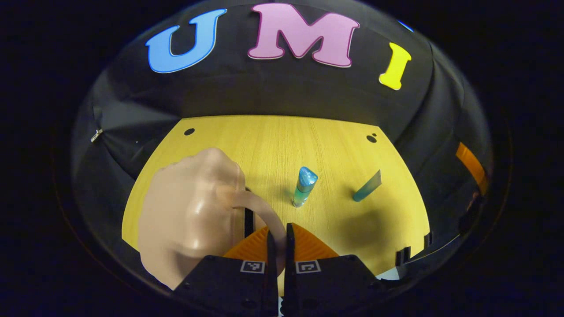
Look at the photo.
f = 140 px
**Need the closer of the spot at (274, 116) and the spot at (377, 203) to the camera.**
The spot at (377, 203).

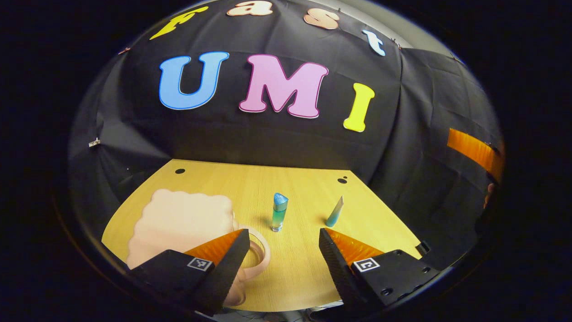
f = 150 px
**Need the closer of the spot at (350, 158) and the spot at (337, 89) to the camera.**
The spot at (337, 89).

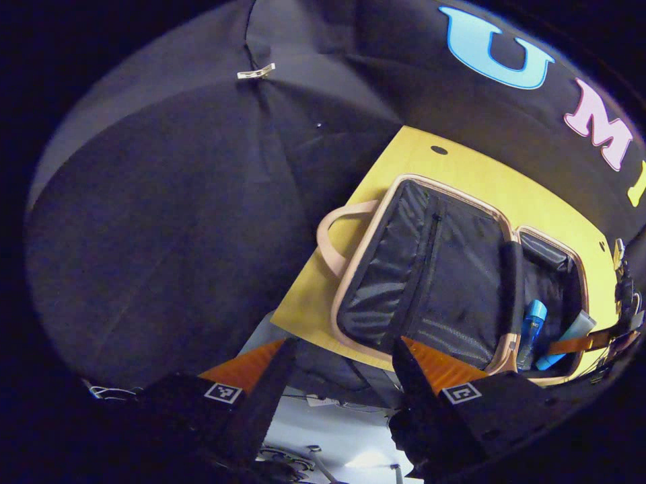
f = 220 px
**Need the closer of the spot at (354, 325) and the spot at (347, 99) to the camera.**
The spot at (354, 325).

